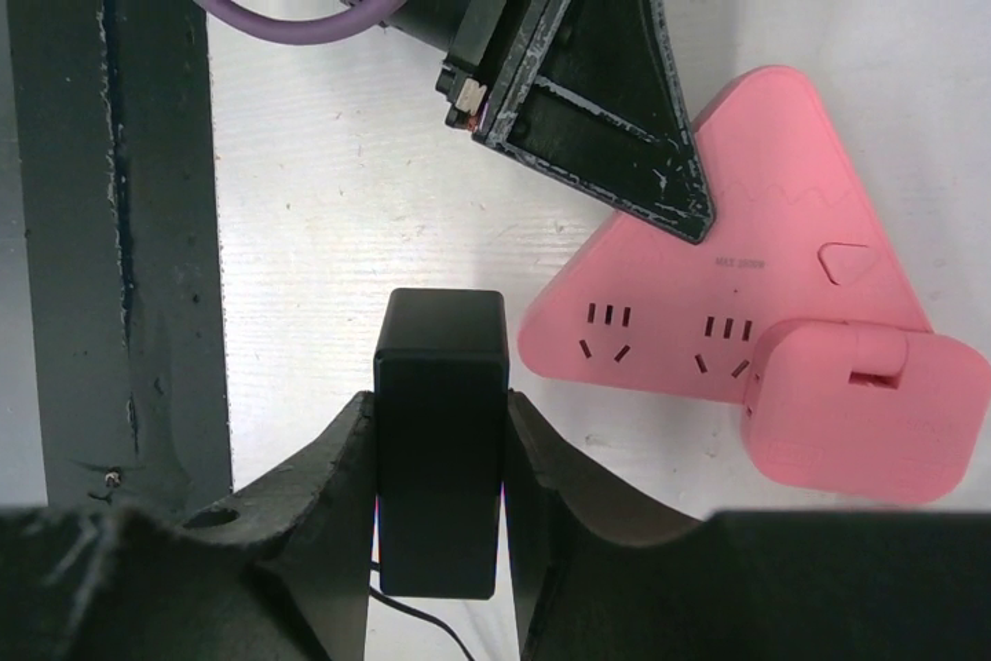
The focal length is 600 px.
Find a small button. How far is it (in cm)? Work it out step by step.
Pixel: (847, 258)
Edges: (822, 263), (874, 263)
Size in pixels = 874 - 822 = 52 px
Real size ≈ 1.7 cm
Distance = focal length · real size / size in pixels = 600 · 1.7 / 52 = 19.6 cm
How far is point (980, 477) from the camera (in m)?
0.224
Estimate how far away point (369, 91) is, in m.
0.273
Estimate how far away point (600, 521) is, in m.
0.071
